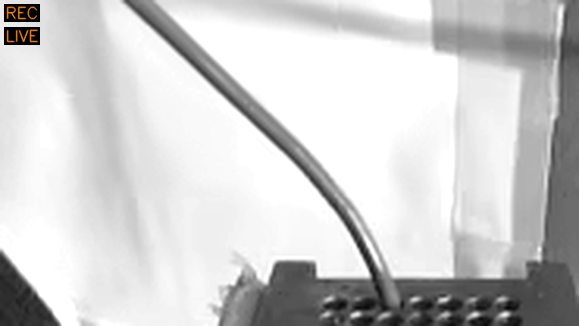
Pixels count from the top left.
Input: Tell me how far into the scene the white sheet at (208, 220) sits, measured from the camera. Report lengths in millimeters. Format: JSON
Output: {"answer_mm": 502}
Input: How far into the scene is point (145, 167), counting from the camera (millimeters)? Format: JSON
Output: {"answer_mm": 511}
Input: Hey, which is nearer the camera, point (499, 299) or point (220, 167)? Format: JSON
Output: {"answer": "point (499, 299)"}
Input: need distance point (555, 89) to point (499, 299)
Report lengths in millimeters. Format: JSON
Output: {"answer_mm": 237}
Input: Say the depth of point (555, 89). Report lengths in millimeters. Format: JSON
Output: {"answer_mm": 342}
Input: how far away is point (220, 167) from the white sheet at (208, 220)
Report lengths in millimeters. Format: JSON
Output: {"answer_mm": 41}
